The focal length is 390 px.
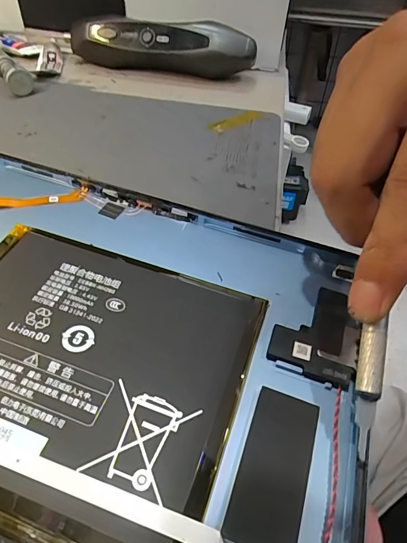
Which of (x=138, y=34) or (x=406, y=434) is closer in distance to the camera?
(x=138, y=34)

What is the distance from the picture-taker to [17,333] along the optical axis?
0.137 metres

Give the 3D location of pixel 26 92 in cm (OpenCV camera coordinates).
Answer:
(-12.2, -12.3, 26.7)

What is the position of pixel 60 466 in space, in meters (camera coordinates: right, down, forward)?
(-0.041, 0.055, 0.111)

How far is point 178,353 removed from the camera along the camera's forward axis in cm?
13.6

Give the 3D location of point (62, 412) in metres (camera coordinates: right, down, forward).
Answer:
(-0.044, 0.044, 0.121)

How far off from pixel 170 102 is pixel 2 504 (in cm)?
24.8

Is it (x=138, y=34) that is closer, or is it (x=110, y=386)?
(x=110, y=386)

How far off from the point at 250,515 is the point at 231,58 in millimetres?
285

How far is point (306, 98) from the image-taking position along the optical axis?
1.944m

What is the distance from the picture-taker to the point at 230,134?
0.804 feet

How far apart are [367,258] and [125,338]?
0.086 metres

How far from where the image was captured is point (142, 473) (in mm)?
111

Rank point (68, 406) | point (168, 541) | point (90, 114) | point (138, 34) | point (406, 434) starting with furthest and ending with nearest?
point (406, 434) > point (138, 34) > point (90, 114) > point (68, 406) > point (168, 541)

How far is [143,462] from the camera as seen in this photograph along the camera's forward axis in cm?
11.3

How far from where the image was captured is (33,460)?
0.364ft

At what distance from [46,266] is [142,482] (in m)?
0.091

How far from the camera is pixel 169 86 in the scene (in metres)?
0.296

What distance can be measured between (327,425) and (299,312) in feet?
0.144

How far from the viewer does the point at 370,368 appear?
12.1 cm

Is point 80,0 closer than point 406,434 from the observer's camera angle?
Yes

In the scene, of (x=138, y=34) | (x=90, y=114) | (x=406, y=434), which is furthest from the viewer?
(x=406, y=434)

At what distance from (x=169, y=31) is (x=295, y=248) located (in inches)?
8.16
